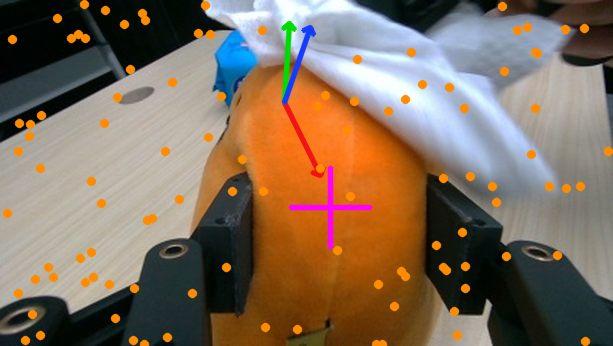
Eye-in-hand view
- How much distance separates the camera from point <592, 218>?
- ~19 cm
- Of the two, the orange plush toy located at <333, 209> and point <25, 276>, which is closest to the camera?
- the orange plush toy located at <333, 209>
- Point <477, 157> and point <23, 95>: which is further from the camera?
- point <23, 95>
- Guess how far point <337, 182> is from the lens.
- ~8 cm
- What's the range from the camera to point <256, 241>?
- ~8 cm
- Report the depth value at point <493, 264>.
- ~7 cm
